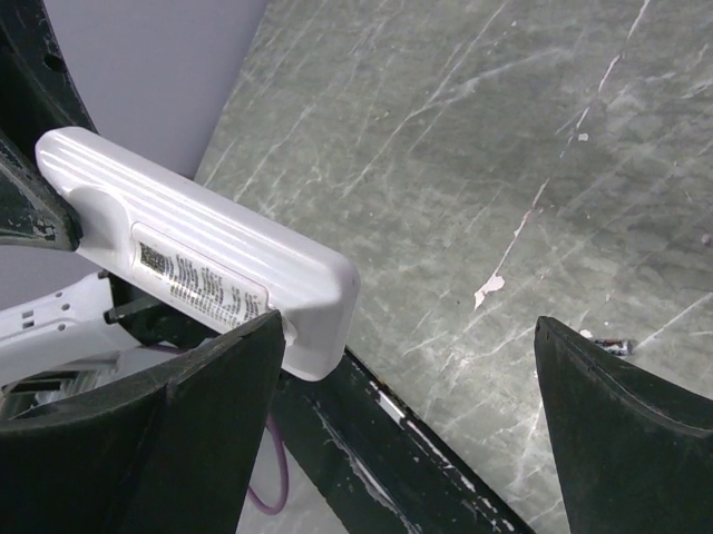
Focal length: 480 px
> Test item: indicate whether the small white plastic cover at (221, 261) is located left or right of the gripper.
left
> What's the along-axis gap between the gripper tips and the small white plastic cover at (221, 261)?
1.6 cm
